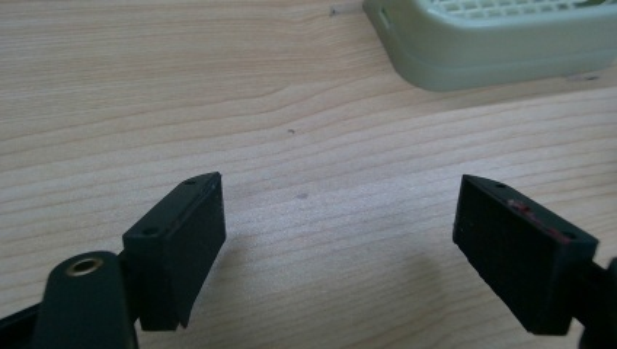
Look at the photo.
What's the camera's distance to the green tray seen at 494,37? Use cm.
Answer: Around 12.9 cm.
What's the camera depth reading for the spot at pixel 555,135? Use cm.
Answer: 13.9 cm.
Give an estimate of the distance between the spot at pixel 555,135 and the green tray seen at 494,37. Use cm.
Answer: Looks like 5.3 cm.
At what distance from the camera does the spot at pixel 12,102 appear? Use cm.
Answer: The spot at pixel 12,102 sits about 13.5 cm away.
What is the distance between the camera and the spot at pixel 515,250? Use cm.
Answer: I'd say 7.2 cm.
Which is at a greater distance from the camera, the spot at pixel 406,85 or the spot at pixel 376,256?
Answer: The spot at pixel 406,85, I'd say.
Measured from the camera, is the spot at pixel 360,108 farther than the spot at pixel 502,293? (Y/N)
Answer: Y
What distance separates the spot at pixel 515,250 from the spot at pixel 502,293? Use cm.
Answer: I get 1.2 cm.
